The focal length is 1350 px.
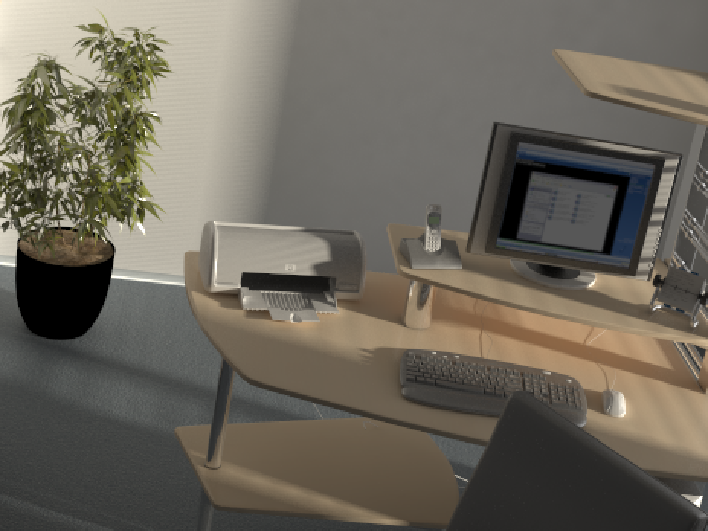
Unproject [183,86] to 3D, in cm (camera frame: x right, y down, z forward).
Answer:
(-63, -67, 506)

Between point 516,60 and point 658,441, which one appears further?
point 516,60

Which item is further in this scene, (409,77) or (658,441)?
(409,77)

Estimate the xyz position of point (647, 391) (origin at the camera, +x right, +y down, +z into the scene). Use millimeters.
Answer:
(773, 331, 3552)

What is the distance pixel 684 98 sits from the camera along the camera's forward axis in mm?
3456

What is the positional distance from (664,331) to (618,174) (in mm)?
432

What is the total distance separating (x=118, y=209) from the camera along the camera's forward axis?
456 centimetres

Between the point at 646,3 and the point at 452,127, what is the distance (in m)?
0.88

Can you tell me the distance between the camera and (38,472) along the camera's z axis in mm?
4084

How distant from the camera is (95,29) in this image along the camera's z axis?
4.65 m

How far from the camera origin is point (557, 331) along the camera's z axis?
149 inches

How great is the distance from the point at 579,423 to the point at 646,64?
1.07 meters

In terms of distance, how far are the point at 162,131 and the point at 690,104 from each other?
2338mm

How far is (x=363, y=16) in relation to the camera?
5000 millimetres

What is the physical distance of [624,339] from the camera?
3.82 metres

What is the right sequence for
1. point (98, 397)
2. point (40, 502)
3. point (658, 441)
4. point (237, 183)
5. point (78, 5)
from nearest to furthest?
point (658, 441) → point (40, 502) → point (98, 397) → point (78, 5) → point (237, 183)

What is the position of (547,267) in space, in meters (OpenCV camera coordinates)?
(0.54, 0.01, 3.76)

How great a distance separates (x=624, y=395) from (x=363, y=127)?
6.57ft

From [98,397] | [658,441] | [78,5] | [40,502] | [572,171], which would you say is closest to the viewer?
[658,441]

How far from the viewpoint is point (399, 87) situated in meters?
5.13

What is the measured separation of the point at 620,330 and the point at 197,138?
2.18m

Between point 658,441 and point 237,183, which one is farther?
point 237,183

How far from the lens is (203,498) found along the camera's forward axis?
3763 millimetres
